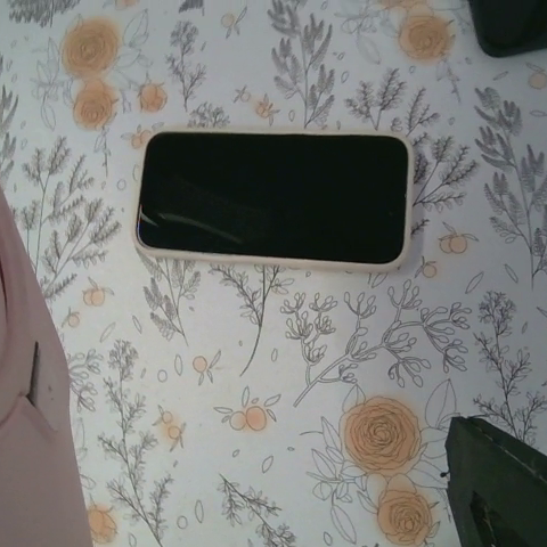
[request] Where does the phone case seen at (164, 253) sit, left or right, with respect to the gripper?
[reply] Left
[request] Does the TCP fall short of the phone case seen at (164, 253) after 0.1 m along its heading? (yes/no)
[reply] Yes
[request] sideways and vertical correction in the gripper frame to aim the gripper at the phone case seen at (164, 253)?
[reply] Left by 0.051 m, down by 0.034 m
